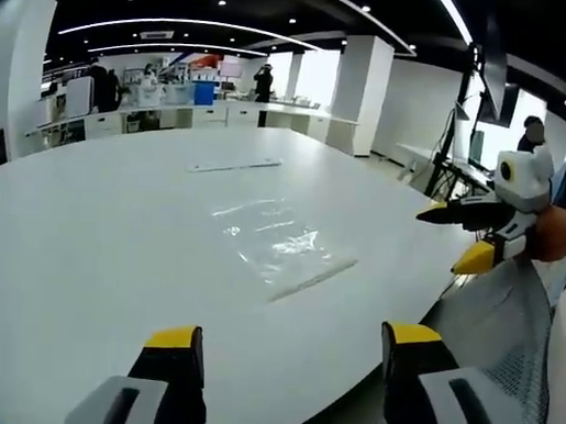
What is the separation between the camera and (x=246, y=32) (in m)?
4.941

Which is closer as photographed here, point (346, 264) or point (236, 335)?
point (236, 335)

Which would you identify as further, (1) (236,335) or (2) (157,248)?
(2) (157,248)

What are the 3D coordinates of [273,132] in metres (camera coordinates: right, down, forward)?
(-0.054, -0.425, 1.193)

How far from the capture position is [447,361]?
0.191ft

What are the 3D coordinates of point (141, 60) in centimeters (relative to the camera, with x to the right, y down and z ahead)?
(-387.0, -411.8, 443.7)

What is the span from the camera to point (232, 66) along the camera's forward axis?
488.0cm

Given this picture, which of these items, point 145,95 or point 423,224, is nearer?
point 423,224

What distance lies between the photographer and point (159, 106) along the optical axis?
2026 mm

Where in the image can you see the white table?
(75, 241)

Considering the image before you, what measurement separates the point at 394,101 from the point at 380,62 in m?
1.024

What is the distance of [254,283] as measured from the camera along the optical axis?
0.952 ft

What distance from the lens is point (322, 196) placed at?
22.46 inches

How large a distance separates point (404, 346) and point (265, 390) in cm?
15.8

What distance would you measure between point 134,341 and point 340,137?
14.369 feet

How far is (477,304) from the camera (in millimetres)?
206

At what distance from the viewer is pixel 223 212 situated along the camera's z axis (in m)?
0.429

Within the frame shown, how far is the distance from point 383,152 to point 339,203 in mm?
4806
